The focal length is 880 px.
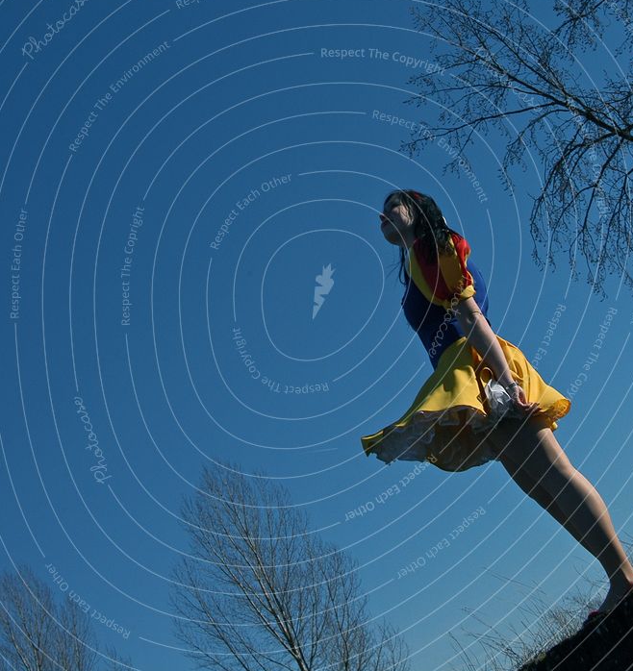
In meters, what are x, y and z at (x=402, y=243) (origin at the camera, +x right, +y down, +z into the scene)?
(0.43, -0.46, 4.35)

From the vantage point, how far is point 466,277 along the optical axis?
415 centimetres

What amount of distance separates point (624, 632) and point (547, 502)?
765 mm

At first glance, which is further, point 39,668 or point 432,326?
point 39,668

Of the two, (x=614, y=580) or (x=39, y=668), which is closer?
(x=614, y=580)

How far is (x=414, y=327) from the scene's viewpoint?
4.43 meters

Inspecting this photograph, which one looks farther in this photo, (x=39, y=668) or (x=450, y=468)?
(x=39, y=668)

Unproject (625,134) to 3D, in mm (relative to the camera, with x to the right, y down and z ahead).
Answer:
(2491, -1623, 7046)

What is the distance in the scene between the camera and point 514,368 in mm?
4123

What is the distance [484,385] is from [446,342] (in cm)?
36

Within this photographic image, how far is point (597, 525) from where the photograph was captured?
3703mm

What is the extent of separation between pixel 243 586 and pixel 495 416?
640cm

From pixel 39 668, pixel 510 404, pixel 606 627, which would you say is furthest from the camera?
pixel 39 668

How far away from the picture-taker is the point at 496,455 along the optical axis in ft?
13.5

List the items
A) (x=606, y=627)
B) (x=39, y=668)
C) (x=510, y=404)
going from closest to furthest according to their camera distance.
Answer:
(x=606, y=627) → (x=510, y=404) → (x=39, y=668)

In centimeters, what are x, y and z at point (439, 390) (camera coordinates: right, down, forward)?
(57, 25, 406)

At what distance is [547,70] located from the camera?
6.88 metres

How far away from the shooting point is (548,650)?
12.2 ft

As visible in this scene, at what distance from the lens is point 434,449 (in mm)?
4067

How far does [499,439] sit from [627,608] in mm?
1031

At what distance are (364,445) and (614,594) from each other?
4.09ft

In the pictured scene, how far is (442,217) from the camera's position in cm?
433

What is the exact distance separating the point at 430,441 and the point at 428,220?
1082mm
